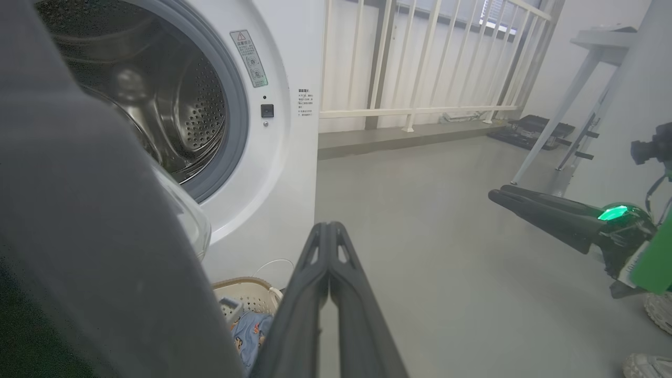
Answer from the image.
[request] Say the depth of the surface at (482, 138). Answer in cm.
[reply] 200.7 centimetres
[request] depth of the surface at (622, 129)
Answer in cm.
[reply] 86.8 centimetres
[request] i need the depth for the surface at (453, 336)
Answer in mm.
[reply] 593 millimetres
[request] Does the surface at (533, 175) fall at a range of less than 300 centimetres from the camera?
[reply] yes
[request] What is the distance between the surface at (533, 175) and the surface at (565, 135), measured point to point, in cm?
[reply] 88.4 centimetres
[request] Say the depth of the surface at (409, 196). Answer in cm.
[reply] 116.3 centimetres
